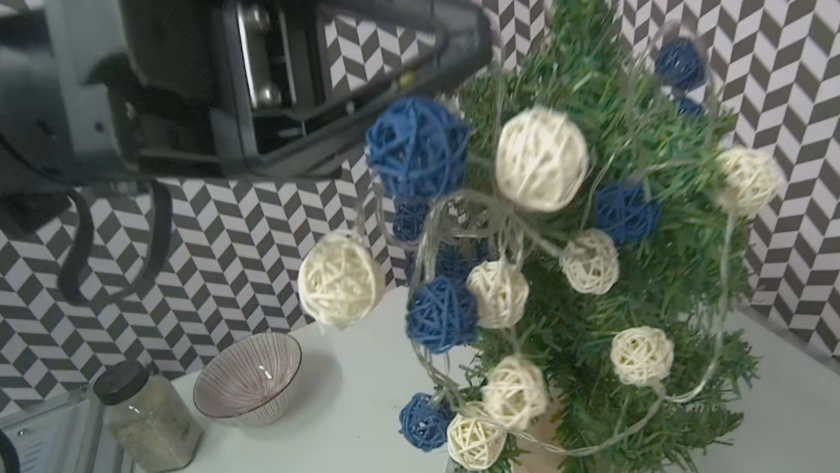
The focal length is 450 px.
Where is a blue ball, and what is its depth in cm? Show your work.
Location: (418, 137)
Edge pixels: (367, 143), (467, 150)
Size in pixels = sqrt((467 - 367)^2 + (150 - 143)^2) = 100 px
Real size ≈ 2.9 cm
Distance = focal length * real size / size in pixels = 450 * 2.9 / 100 = 13.1 cm
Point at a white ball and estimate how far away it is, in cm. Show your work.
Location: (530, 131)
Edge pixels: (497, 150), (587, 169)
Size in pixels = sqrt((587 - 497)^2 + (169 - 150)^2) = 92 px
Real size ≈ 3.1 cm
Distance = focal length * real size / size in pixels = 450 * 3.1 / 92 = 15.2 cm
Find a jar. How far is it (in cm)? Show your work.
Location: (153, 426)
Edge pixels: (109, 366), (184, 466)
Size in pixels = sqrt((184 - 109)^2 + (466 - 366)^2) = 125 px
Real size ≈ 12.1 cm
Distance = focal length * real size / size in pixels = 450 * 12.1 / 125 = 43.6 cm
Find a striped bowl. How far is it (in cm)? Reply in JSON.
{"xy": [243, 389], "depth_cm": 52.4}
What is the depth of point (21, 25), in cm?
14.4
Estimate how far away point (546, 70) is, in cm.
23.6
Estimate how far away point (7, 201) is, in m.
0.18
